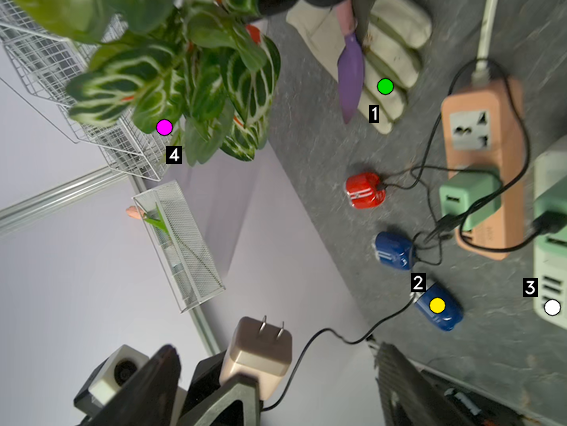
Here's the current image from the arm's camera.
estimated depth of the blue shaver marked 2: 396mm.
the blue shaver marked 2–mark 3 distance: 152mm.
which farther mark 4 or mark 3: Mark 3.
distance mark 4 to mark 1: 262mm.
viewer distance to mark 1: 325mm.
